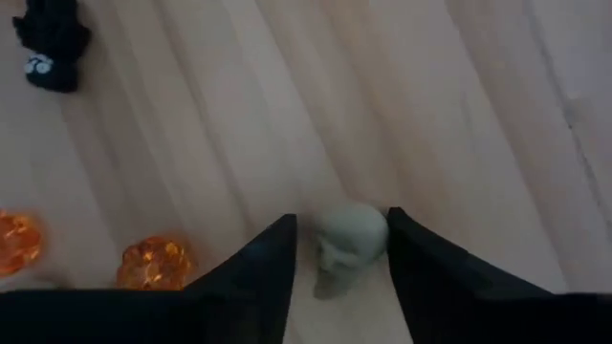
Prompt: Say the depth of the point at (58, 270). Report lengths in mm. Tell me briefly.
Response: Roughly 119 mm.

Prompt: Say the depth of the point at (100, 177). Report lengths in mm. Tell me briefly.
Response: Roughly 115 mm.

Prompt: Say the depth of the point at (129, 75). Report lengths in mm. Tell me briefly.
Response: Roughly 112 mm.

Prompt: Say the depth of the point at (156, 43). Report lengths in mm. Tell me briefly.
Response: Roughly 110 mm.

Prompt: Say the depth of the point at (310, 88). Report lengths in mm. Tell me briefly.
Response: Roughly 107 mm.

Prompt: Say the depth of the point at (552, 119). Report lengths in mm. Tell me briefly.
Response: Roughly 101 mm.

